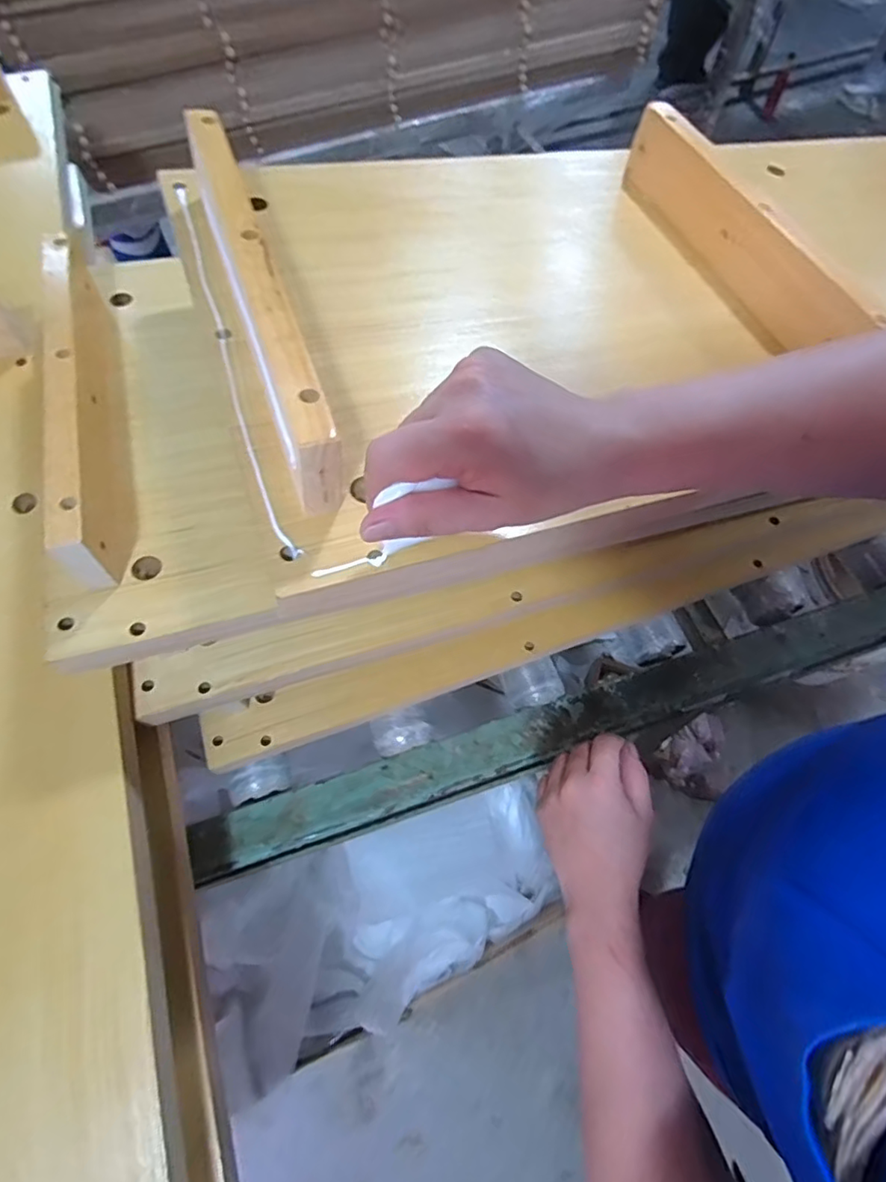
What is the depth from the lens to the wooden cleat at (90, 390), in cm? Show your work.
Opposite edges: (83, 246), (83, 586)
Physical size parallel to the image plane: about 24.9 cm
Apparent size = 586 - 246 = 340 px
Focal length: about 560 px
Depth = focal length * physical size / apparent size = 560 * 24.9 / 340 = 41.0 cm
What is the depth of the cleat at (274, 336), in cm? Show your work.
Opposite edges: (200, 110), (332, 511)
Physical size parallel to the image plane: about 26.0 cm
Apparent size = sqrt((332 - 200)^2 + (511 - 110)^2) = 422 px
Depth = focal length * physical size / apparent size = 560 * 26.0 / 422 = 34.5 cm
